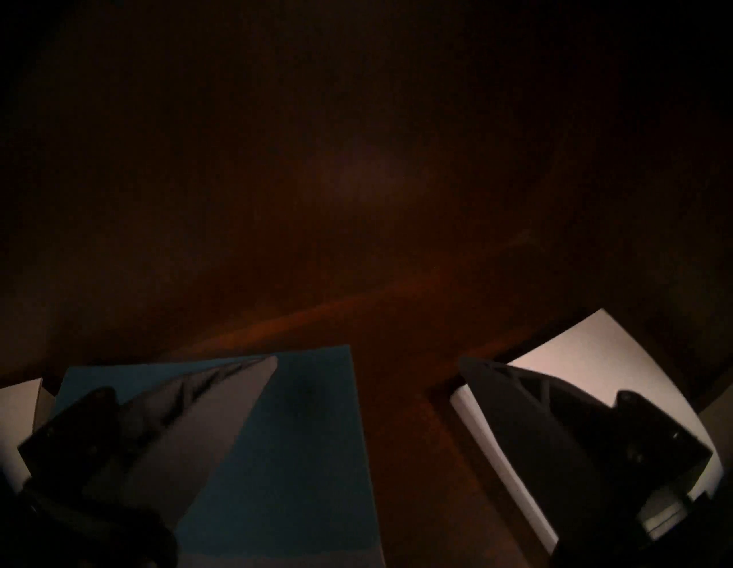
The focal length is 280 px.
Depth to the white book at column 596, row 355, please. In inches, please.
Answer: It's 8.5 inches away.
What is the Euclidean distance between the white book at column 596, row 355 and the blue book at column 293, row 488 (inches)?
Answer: It's about 10.2 inches.
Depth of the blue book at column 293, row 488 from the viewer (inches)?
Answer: That's 5.5 inches.
